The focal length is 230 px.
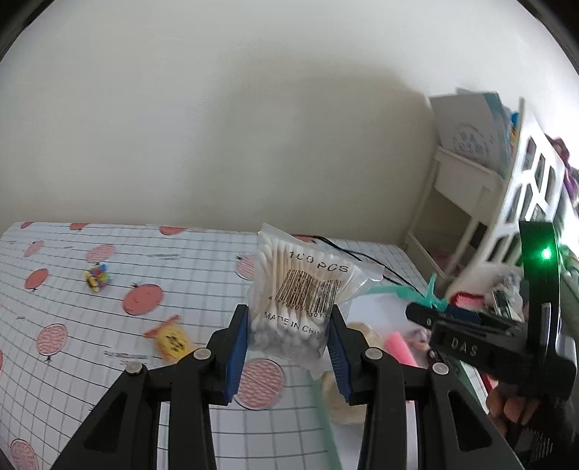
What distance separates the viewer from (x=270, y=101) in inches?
17.18

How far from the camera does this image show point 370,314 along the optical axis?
1.138ft

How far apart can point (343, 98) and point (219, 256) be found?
0.432 m

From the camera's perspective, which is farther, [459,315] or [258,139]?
[258,139]

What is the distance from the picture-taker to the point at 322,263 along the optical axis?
135 millimetres

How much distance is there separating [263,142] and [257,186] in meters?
0.108

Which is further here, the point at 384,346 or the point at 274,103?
the point at 274,103

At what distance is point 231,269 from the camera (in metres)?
0.389

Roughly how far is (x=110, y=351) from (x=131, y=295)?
0.105 m

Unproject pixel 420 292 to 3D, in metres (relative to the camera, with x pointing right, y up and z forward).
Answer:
(0.276, -0.116, 0.417)

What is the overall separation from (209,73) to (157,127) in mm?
168

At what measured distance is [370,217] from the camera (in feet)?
2.020

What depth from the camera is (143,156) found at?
45.0 cm

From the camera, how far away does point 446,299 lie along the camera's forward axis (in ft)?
1.277

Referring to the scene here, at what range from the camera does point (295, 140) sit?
489 mm

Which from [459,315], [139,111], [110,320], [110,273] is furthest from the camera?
[139,111]

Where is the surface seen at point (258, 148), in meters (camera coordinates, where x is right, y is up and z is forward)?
(-0.069, 0.195, 0.489)

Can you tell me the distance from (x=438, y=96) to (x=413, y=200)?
0.315 meters

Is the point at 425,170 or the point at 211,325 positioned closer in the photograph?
the point at 211,325

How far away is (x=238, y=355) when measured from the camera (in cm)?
8.1

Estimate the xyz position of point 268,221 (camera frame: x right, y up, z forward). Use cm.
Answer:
(-5.4, 3.5, 58.9)

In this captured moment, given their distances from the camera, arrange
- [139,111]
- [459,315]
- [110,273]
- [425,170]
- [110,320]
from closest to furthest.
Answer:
1. [459,315]
2. [110,320]
3. [110,273]
4. [139,111]
5. [425,170]

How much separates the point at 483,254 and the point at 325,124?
0.426 meters
